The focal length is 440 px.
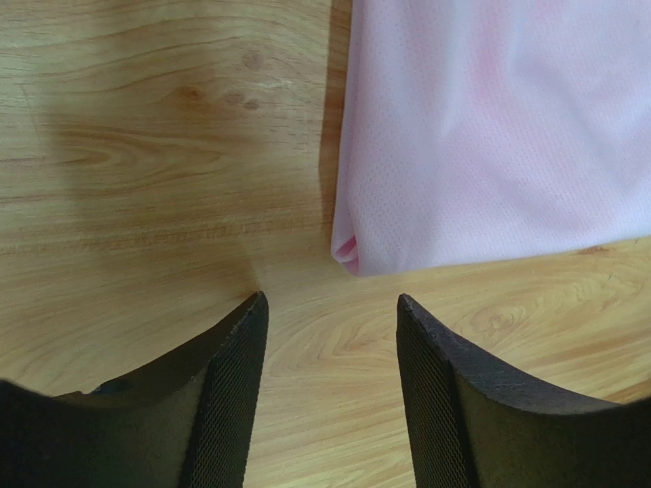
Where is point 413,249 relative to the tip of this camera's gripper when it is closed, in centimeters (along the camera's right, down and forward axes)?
(2.8, -1.9, 0.2)

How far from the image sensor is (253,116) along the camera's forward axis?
12.4 cm

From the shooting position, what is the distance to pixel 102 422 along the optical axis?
4.4cm

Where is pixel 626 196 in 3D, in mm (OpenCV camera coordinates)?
(118, -18, 169)

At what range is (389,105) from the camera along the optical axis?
13.2 centimetres

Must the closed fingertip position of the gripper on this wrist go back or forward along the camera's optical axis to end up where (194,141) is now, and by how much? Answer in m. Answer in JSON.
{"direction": "back", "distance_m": 0.028}

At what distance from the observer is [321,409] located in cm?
19.4

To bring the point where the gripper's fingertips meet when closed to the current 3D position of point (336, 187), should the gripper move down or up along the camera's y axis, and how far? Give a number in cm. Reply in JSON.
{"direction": "up", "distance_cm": 3.9}

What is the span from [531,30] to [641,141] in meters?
0.069

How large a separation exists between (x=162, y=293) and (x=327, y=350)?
71 millimetres

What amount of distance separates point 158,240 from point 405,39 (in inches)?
3.63

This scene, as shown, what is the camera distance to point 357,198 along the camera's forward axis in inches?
5.52

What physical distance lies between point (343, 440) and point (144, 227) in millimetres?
145

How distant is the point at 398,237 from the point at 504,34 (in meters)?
0.070

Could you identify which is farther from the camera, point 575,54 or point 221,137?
point 575,54

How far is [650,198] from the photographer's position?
17.3cm

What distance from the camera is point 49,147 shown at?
0.108 meters

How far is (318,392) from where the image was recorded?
188mm

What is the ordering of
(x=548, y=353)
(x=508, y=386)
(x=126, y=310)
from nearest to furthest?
(x=508, y=386), (x=126, y=310), (x=548, y=353)

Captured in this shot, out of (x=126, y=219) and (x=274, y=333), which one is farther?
(x=274, y=333)

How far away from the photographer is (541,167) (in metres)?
0.157

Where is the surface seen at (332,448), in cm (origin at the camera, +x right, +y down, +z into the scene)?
(0.3, 9.9, 21.0)

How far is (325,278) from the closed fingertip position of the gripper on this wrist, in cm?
1.4

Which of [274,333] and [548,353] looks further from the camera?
[548,353]

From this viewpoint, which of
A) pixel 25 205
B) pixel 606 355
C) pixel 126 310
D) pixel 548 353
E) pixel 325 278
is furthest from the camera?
pixel 606 355

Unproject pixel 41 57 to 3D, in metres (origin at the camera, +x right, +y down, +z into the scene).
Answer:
(-0.064, -0.042, 0.100)

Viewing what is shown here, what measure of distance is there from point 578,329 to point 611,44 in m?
0.166
